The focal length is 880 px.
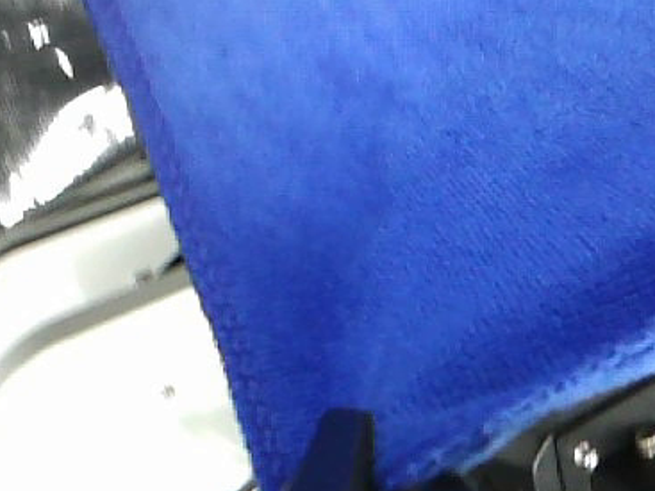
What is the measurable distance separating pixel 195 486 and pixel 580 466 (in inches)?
10.52

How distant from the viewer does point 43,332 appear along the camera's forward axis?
0.512 meters

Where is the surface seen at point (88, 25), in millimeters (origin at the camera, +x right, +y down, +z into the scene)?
(-70, -65, 265)

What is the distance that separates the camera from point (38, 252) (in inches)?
25.19

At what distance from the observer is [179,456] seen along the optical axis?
1.725 feet

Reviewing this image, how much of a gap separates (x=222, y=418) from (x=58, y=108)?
0.298 metres

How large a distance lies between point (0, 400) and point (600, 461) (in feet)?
1.052

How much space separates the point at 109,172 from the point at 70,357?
23.8cm

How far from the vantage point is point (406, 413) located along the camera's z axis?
4.45 inches

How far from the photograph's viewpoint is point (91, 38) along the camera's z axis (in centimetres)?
26.6

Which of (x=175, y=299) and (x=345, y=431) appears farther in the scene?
(x=175, y=299)

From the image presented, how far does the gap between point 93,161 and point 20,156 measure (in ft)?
0.068

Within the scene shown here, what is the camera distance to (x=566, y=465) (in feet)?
1.134

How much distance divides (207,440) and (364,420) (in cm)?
43.5

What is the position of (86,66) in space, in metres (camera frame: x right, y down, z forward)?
(-0.071, -0.053, 0.267)

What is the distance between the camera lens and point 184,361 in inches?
20.09

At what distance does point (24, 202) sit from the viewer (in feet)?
0.889

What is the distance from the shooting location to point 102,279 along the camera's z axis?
2.088ft

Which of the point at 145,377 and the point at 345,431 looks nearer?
the point at 345,431

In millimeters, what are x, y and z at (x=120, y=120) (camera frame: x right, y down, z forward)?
(-63, -38, 274)
